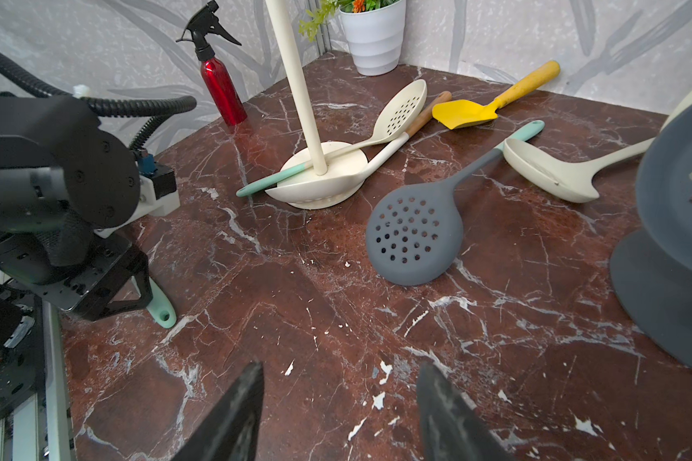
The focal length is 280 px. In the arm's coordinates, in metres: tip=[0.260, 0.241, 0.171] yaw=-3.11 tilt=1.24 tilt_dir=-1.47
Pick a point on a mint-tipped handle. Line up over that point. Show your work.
Mint-tipped handle: pixel (282, 173)
Where the gripper would land: (381, 447)
Error right in the image ≈ -0.116 m
Error up in the image ≈ 0.305 m
Image right, in the arm's axes = (cos(yaw), sin(yaw)) = (cos(-3.11), sin(-3.11)) = (-1.000, -0.032)
Image up, in the arm's axes = (-sin(yaw), cos(yaw)) = (0.032, -1.000)
Move = error right × image right + error up × image up = -0.116 × (-1.000, -0.032) + 0.305 × (0.032, -1.000) = (0.126, -0.301) m
Target = tip + move = (0.260, 0.241) + (0.126, -0.301) = (0.386, -0.060) m
Distance to move = √(0.126² + (-0.301)²) = 0.326 m
Lined up already (within 0.02 m)? 0.326 ≥ 0.02, so no
